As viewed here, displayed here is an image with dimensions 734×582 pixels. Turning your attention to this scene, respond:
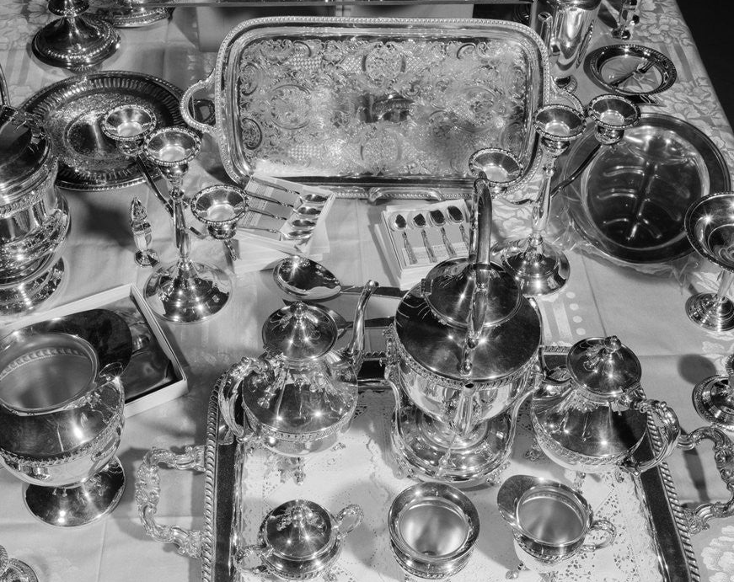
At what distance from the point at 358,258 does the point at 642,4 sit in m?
0.94

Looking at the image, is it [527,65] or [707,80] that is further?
[707,80]

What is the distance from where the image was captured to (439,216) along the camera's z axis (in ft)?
4.69

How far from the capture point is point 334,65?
4.63ft

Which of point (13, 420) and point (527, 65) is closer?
point (13, 420)

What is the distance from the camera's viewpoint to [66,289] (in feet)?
4.50

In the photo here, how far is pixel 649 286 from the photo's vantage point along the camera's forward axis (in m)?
1.40

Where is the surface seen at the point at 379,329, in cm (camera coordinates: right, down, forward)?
(2, 6, 130)

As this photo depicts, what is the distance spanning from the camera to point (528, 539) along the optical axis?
0.96 metres

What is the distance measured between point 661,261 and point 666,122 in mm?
271

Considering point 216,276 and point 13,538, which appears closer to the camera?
point 13,538

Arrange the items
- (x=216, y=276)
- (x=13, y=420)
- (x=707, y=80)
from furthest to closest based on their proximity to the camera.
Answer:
(x=707, y=80) → (x=216, y=276) → (x=13, y=420)

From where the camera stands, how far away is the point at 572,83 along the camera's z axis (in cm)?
167

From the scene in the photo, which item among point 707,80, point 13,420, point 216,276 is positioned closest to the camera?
point 13,420

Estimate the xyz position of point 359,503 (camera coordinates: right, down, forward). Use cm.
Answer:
(-1, 26, 109)

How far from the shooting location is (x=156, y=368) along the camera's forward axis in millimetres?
1231

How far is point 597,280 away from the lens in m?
1.41

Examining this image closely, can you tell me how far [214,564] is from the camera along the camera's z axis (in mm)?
1030

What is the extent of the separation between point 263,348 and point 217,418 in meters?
0.17

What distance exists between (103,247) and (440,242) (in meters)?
0.53

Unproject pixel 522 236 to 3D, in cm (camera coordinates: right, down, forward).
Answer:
(25, -9, 147)

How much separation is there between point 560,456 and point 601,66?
0.93m

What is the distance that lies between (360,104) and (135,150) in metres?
0.37
